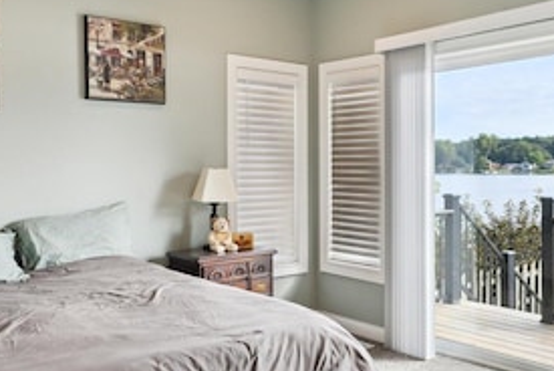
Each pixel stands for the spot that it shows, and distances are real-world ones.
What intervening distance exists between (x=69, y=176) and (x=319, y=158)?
2027mm

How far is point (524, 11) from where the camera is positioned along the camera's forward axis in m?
3.51

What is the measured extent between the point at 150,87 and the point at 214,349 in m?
2.58

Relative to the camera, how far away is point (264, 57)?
16.1ft

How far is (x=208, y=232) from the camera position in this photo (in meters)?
4.64

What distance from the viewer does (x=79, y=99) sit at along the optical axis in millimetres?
4078

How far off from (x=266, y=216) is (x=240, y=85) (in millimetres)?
1091

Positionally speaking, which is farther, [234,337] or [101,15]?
[101,15]

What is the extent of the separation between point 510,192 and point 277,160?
1.94 m

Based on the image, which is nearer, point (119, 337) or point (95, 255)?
point (119, 337)

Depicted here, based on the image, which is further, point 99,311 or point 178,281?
point 178,281

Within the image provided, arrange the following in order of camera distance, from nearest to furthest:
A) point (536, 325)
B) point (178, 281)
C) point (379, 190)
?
point (178, 281)
point (536, 325)
point (379, 190)

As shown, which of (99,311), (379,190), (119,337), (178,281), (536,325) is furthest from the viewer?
(379,190)

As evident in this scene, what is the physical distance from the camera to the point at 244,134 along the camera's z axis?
4825mm

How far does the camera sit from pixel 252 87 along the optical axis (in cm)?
488

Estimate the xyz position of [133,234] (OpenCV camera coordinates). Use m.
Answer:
(-0.98, 0.34, 4.29)

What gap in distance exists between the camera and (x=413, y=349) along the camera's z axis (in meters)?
4.28

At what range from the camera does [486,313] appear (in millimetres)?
4220

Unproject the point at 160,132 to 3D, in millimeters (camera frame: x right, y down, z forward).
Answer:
(-825, -392, 4406)

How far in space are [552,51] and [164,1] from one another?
2.74m

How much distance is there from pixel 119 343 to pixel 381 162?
9.24 ft

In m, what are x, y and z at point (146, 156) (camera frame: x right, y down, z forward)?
(-0.91, -0.21, 4.35)

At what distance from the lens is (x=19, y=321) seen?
2.54 meters
